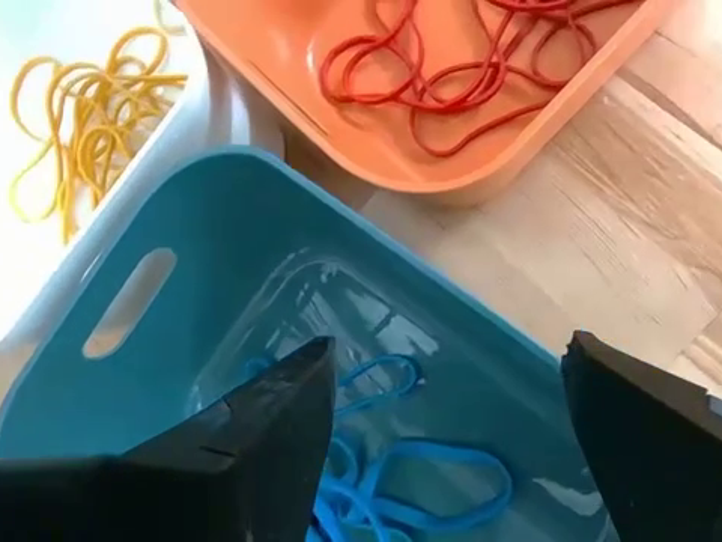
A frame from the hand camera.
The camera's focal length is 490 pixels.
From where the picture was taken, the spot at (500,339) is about 5.7 inches away.
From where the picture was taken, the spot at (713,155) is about 7.2 inches away.
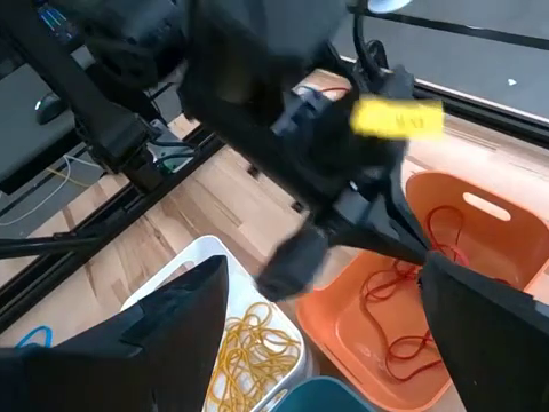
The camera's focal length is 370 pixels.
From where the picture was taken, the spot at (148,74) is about 9.0 inches away.
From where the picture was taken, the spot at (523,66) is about 65.1 inches away.
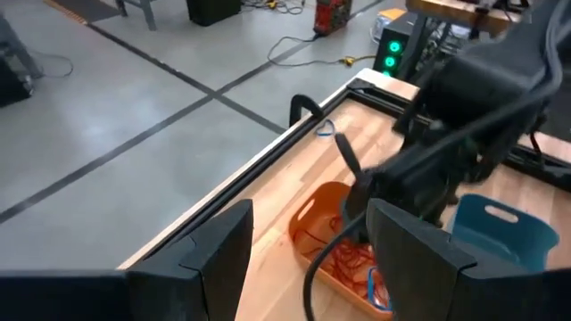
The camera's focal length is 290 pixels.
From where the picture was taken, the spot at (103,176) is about 67.9 inches away.
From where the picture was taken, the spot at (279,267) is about 18.4 inches away.
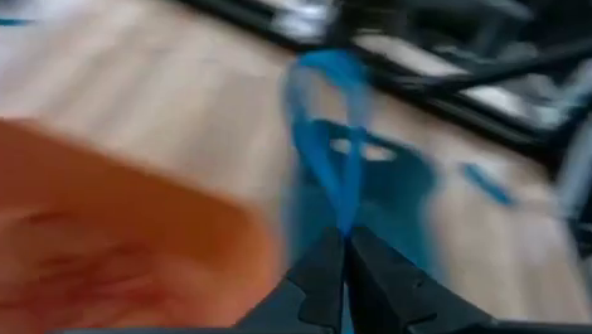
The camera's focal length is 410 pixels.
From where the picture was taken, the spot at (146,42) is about 18.8 inches away.
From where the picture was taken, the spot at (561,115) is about 24.1 inches away.
